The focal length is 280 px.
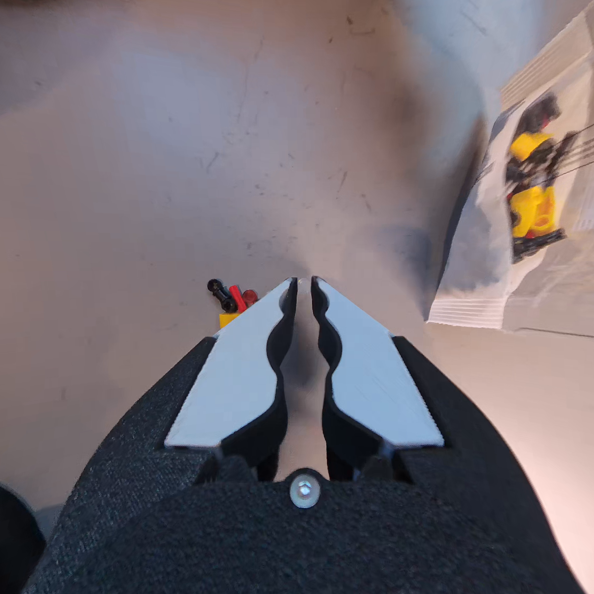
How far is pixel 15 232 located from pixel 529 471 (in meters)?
0.324

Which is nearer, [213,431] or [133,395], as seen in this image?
[213,431]

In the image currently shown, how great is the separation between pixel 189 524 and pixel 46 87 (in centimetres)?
25.1

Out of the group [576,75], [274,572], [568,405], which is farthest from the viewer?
[568,405]

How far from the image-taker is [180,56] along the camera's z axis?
0.179m

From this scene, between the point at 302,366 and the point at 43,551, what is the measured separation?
0.171 metres

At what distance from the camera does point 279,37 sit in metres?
0.176

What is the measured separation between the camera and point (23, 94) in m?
0.182

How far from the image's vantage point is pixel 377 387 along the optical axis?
7.5 centimetres

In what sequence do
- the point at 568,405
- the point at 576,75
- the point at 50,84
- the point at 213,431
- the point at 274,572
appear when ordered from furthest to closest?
the point at 50,84 → the point at 568,405 → the point at 576,75 → the point at 213,431 → the point at 274,572

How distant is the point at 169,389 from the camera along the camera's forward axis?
0.250 feet

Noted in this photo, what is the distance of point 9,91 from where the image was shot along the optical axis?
0.600 feet

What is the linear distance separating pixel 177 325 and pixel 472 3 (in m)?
0.258

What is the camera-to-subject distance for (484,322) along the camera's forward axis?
13.2 centimetres

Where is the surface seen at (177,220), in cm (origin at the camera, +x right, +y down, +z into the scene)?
(-7.0, -4.4, 17.0)

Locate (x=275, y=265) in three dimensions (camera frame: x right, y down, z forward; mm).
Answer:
(-12, -18, 164)

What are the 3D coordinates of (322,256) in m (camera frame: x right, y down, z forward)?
(0.015, -0.023, 0.163)

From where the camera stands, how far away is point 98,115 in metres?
0.178

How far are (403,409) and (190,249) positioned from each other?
14.5cm

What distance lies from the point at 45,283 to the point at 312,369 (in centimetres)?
16.3

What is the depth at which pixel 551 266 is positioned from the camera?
0.102 metres

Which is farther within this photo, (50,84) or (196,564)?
(50,84)
